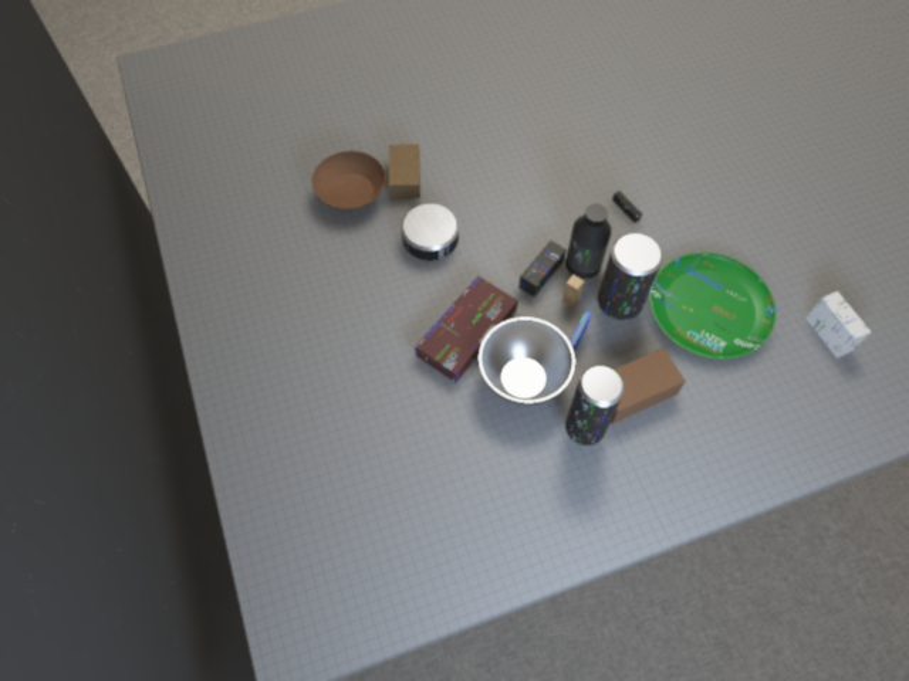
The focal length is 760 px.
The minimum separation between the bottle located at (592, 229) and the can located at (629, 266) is 0.8 inches.
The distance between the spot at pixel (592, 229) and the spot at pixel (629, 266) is 3.3 inches.
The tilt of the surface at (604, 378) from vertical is 90 degrees.
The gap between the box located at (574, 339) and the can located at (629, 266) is 1.3 inches.
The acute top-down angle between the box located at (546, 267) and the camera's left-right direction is 53 degrees.
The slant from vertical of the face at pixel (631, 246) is 90 degrees.
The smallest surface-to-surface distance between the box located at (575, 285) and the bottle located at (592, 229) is 1.2 inches.
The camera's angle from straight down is 29 degrees.
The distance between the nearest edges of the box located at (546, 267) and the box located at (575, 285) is 1.4 inches.
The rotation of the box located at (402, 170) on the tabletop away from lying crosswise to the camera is 88 degrees.
